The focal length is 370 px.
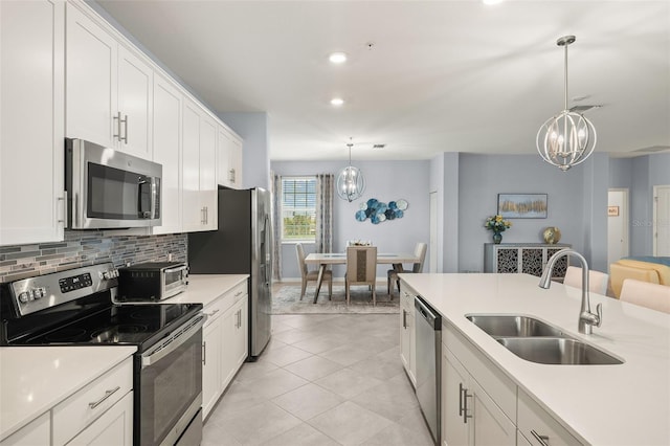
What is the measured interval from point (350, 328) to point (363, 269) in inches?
53.0

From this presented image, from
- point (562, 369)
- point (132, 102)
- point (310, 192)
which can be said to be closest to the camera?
point (562, 369)

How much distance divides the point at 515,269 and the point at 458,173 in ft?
7.05

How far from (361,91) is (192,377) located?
2.86 m

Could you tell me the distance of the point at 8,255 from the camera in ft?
5.17

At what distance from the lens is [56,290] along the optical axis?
1.77m

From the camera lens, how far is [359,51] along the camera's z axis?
9.01ft

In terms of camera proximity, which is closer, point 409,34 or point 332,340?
point 409,34

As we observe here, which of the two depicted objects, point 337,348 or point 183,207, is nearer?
point 183,207

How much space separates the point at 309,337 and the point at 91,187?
3.19 metres

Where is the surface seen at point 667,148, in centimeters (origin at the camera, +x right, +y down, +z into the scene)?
(580, -131, 643)

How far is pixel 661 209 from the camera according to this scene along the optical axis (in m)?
7.39

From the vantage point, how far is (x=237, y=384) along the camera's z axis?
10.2ft

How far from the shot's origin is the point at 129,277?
2.32 meters

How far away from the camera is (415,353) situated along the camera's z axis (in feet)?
9.13

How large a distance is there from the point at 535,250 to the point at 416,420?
18.2ft

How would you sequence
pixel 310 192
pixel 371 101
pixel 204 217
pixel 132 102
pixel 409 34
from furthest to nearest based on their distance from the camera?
pixel 310 192, pixel 371 101, pixel 204 217, pixel 409 34, pixel 132 102

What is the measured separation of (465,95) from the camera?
3754 millimetres

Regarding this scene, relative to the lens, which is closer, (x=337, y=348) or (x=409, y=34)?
(x=409, y=34)

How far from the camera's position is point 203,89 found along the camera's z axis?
11.7ft

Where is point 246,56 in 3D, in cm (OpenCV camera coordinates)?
(-68, -129, 283)

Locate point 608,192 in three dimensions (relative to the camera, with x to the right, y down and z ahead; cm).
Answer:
(582, -66, 782)

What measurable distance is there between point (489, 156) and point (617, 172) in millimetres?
2902
